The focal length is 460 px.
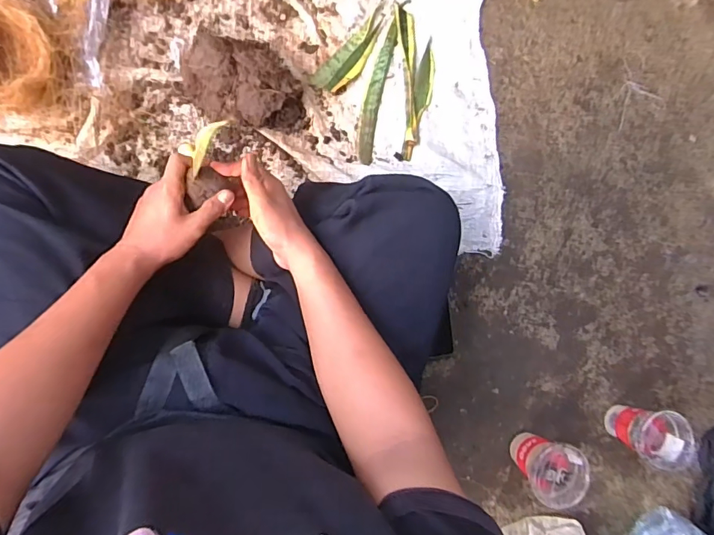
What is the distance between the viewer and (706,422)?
837 millimetres

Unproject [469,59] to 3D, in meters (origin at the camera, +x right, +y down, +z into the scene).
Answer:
(0.194, -0.359, 0.789)

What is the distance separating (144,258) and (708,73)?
1.009m

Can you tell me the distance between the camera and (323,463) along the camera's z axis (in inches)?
15.89

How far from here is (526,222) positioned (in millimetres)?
799

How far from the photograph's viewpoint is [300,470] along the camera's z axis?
38.8 cm

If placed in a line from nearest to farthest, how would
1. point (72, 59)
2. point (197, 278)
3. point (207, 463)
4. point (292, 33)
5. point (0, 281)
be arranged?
point (207, 463) → point (0, 281) → point (197, 278) → point (72, 59) → point (292, 33)

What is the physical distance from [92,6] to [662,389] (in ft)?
3.664

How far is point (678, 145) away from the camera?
0.832 meters

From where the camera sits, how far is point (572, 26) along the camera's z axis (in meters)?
0.814

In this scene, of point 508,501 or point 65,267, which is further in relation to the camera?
point 508,501

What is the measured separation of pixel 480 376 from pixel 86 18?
2.672 ft

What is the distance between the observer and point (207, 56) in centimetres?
65.5

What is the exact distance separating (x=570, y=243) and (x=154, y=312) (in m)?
0.678

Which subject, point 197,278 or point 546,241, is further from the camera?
point 546,241

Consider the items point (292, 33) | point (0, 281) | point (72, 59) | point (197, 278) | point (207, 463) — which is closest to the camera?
point (207, 463)

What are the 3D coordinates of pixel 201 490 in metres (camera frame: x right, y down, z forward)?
(-0.115, 0.166, 0.344)

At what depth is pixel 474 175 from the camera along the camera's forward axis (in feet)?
2.545

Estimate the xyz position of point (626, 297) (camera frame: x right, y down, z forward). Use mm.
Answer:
(487, 54, 821)

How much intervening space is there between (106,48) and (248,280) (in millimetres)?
420

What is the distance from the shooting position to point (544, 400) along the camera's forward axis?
79.3cm

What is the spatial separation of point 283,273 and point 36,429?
27.2 cm

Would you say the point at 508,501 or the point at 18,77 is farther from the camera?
the point at 508,501
